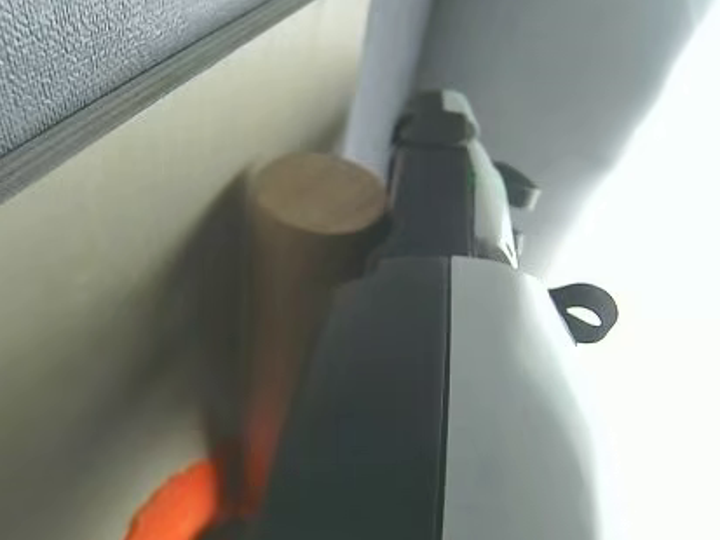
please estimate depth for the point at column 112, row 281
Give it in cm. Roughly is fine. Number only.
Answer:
8
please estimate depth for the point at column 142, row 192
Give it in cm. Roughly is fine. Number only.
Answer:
8
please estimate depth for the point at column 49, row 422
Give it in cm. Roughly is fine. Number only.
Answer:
8
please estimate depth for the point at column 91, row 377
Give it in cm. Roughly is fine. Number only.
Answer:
9
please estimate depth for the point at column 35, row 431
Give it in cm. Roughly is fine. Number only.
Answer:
8
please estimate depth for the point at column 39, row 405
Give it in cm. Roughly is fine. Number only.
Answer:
8
